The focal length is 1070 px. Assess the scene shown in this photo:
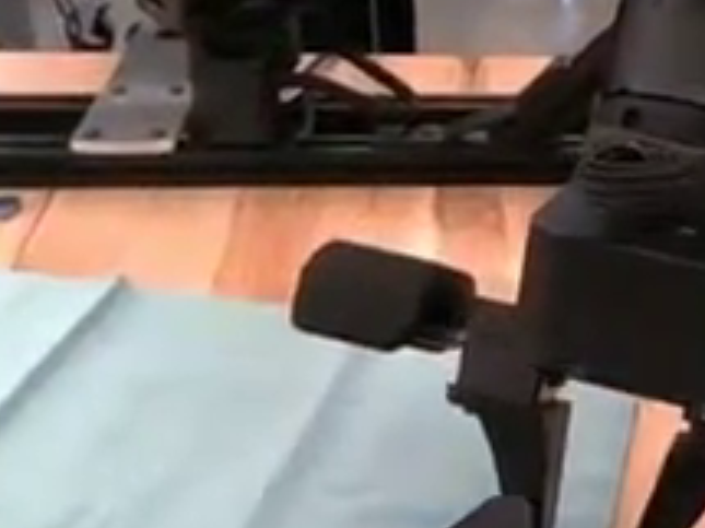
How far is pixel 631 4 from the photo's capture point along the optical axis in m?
0.285

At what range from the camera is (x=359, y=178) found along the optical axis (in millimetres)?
571

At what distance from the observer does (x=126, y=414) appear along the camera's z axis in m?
0.424

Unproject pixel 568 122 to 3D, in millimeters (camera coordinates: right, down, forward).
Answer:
(111, -73, 544)

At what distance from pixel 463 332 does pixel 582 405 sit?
0.395 feet

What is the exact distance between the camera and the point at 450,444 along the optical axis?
39.5 centimetres

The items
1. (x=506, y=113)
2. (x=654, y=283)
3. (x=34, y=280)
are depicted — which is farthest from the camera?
(x=506, y=113)

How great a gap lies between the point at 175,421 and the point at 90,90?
0.319m

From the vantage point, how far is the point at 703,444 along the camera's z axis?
0.266m

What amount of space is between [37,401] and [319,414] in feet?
0.353

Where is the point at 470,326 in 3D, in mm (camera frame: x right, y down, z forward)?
(33, 17, 292)

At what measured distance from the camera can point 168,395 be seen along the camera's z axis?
434 millimetres

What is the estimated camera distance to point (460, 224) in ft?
1.750

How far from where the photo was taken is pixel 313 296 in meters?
0.302

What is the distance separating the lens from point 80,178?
0.585m

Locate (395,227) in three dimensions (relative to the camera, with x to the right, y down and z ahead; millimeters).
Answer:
(23, -17, 536)

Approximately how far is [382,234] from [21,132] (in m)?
0.218

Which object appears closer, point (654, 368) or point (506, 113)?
point (654, 368)

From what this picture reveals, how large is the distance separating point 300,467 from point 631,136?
0.186m

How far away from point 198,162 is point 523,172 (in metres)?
0.165

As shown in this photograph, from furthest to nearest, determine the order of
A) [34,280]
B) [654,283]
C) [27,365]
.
[34,280] → [27,365] → [654,283]

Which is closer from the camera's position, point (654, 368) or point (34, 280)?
point (654, 368)

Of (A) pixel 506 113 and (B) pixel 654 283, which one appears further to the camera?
(A) pixel 506 113
